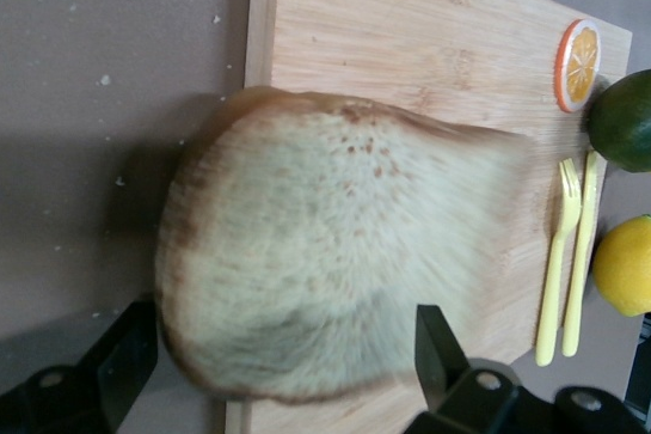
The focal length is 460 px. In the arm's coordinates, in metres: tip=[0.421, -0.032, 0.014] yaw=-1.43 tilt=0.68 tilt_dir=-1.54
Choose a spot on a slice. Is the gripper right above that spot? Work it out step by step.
Slice: at (578, 54)
Going straight down, the gripper lands at: (290, 317)
Error right in the picture: about 0.225 m
Error up in the picture: about 0.092 m
Picture right, in the arm's axes = (cos(yaw), sin(yaw)) = (cos(-1.43), sin(-1.43)) = (0.140, -0.990)
Picture up, in the arm's axes = (-sin(yaw), cos(yaw)) = (0.990, 0.140)
Move = error right * picture right + error up * picture up = 0.225 * (0.140, -0.990) + 0.092 * (0.990, 0.140) = (0.123, -0.210) m
New position = tip + move = (0.421, -0.032) + (0.123, -0.210) = (0.544, -0.242) m
Distance to move = sqrt(0.123^2 + (-0.210)^2) = 0.243 m
Lined up (within 0.02 m)? 0.243 >= 0.02, so no
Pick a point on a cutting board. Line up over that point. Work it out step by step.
Cutting board: at (358, 14)
Going straight down, the gripper lands at: (290, 317)
Error right in the picture: about 0.038 m
Error up in the picture: about 0.106 m
Picture right, in the arm's axes = (cos(yaw), sin(yaw)) = (cos(-1.43), sin(-1.43)) = (0.140, -0.990)
Picture up, in the arm's axes = (-sin(yaw), cos(yaw)) = (0.990, 0.140)
Move = error right * picture right + error up * picture up = 0.038 * (0.140, -0.990) + 0.106 * (0.990, 0.140) = (0.110, -0.023) m
New position = tip + move = (0.421, -0.032) + (0.110, -0.023) = (0.531, -0.055) m
Distance to move = sqrt(0.110^2 + (-0.023)^2) = 0.112 m
Lined up before the move (within 0.02 m)? 0.112 >= 0.02, so no
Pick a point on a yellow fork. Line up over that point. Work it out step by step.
Yellow fork: at (571, 185)
Going straight down, the gripper lands at: (290, 317)
Error right in the picture: about 0.229 m
Error up in the picture: about 0.007 m
Picture right, in the arm's axes = (cos(yaw), sin(yaw)) = (cos(-1.43), sin(-1.43)) = (0.140, -0.990)
Picture up, in the arm's axes = (-sin(yaw), cos(yaw)) = (0.990, 0.140)
Move = error right * picture right + error up * picture up = 0.229 * (0.140, -0.990) + 0.007 * (0.990, 0.140) = (0.039, -0.226) m
New position = tip + move = (0.421, -0.032) + (0.039, -0.226) = (0.460, -0.258) m
Distance to move = sqrt(0.039^2 + (-0.226)^2) = 0.229 m
Lined up before the move (within 0.02 m)? 0.229 >= 0.02, so no
